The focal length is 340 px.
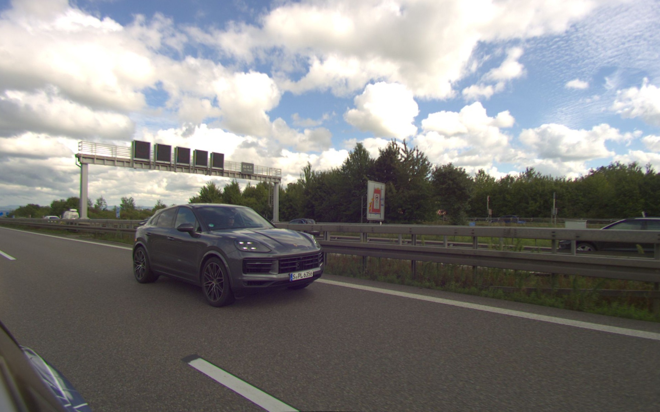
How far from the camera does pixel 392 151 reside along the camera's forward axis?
121 feet

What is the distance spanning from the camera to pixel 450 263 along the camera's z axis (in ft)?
23.3

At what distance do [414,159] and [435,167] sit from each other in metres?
4.72

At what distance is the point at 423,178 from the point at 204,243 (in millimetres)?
33252

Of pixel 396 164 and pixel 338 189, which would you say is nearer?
pixel 396 164

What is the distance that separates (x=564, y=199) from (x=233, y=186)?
49.7m

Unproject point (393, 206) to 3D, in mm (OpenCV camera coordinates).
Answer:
(7183, 202, 35779)

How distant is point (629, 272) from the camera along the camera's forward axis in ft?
16.3

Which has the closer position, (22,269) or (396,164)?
(22,269)

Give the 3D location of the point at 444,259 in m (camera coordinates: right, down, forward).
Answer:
(2.38, 1.05, 6.80)

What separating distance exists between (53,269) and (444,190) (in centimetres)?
2918

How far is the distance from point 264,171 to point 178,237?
36143 millimetres

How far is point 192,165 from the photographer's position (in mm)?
34561

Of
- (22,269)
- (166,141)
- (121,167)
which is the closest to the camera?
(22,269)

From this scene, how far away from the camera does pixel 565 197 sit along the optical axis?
151 feet

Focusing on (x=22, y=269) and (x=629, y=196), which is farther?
(x=629, y=196)

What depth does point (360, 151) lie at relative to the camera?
39.8 metres

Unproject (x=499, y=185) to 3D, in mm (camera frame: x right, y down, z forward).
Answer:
(29239, -3195, 57445)

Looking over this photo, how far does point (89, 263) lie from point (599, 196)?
2199 inches

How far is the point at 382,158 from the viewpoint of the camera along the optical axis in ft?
126

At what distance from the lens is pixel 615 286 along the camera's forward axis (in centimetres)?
570

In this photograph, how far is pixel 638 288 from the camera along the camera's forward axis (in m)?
5.52

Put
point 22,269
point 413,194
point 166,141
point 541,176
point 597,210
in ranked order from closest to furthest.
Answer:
point 22,269
point 166,141
point 413,194
point 597,210
point 541,176
